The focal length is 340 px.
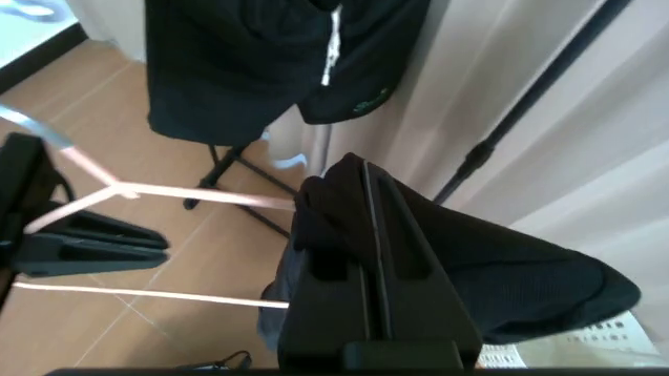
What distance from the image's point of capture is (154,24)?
467 millimetres

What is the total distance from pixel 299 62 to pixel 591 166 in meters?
0.63

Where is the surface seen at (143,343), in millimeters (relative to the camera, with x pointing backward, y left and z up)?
(-1036, 592, -484)

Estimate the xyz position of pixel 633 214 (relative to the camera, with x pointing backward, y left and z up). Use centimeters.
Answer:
(-71.5, -63.8, -5.7)

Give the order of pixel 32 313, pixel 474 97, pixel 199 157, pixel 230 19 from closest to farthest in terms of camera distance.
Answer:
pixel 230 19 < pixel 474 97 < pixel 32 313 < pixel 199 157

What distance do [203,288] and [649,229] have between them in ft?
3.99

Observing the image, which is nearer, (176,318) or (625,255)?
(625,255)

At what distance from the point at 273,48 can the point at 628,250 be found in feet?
3.00

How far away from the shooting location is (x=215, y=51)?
1.759ft

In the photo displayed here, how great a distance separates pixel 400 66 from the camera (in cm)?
70.1

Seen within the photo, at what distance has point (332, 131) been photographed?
107.2 centimetres

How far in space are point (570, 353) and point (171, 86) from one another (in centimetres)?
121.8

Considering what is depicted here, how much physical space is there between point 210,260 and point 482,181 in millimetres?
917

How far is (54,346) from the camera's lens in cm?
100.1

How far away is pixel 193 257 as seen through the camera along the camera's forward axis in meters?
1.17

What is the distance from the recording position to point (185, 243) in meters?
1.19

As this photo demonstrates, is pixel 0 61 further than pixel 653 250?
Yes

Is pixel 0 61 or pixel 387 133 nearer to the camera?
pixel 387 133

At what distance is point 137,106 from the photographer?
1.41 m

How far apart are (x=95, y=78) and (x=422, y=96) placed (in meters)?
1.44

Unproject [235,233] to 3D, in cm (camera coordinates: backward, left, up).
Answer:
(-122.8, 35.6, -16.6)

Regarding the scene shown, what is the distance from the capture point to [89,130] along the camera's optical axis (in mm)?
1335

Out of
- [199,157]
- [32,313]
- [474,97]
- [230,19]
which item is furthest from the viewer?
[199,157]
